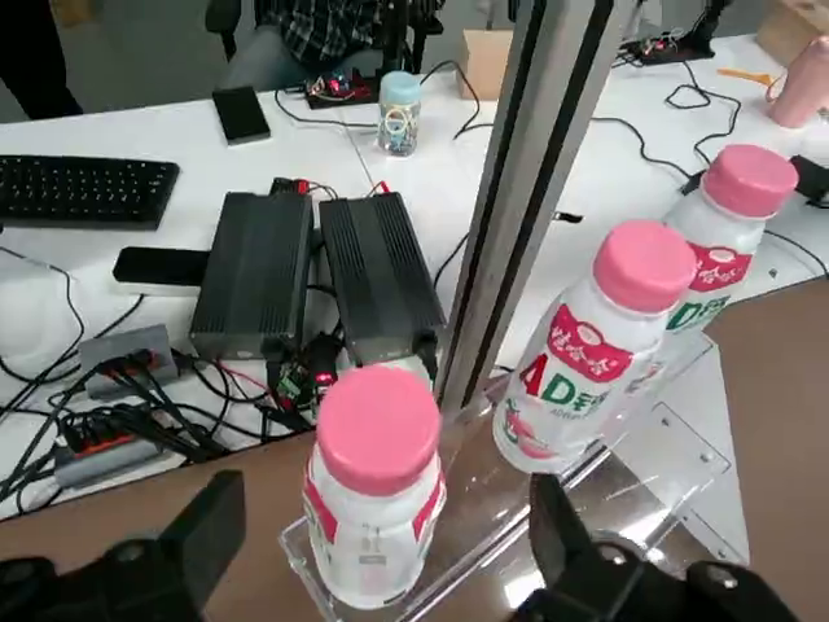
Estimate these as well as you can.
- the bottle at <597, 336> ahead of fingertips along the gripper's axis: 0.08m.
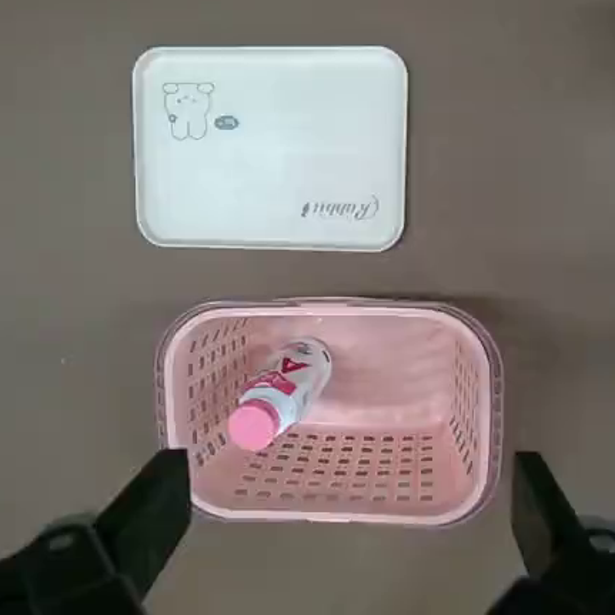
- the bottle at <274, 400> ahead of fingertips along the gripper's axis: 0.31m.
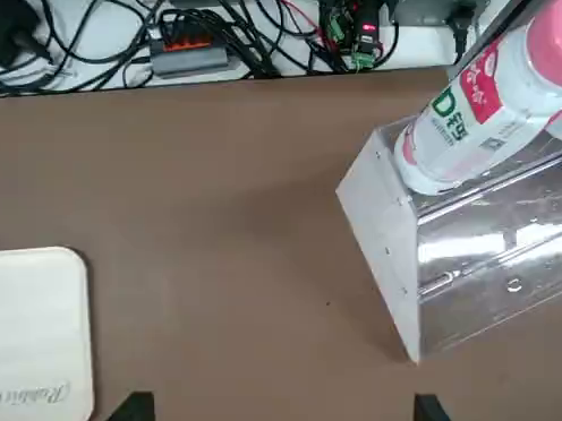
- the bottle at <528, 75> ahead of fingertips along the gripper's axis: 0.07m.
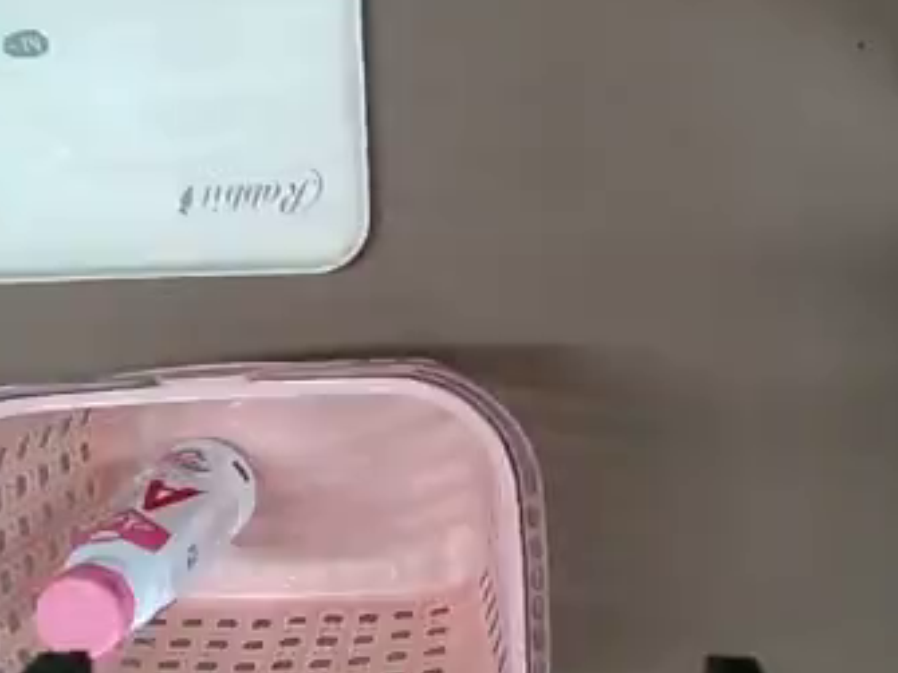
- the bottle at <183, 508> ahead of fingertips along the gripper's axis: 0.37m.
